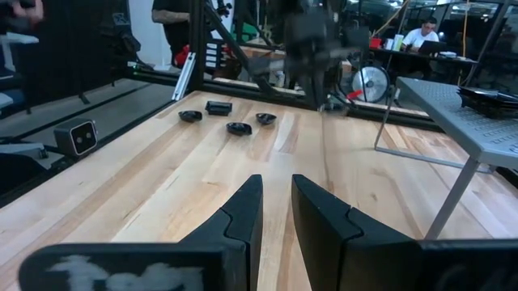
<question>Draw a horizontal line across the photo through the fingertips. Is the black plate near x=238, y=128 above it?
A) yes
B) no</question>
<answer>A</answer>
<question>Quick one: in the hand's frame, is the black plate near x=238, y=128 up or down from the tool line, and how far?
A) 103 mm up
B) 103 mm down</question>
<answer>B</answer>
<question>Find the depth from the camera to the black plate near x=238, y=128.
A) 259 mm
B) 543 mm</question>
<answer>B</answer>
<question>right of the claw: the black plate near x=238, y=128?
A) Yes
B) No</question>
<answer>B</answer>
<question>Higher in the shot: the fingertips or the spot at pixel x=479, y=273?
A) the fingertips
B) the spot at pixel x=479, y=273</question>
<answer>A</answer>
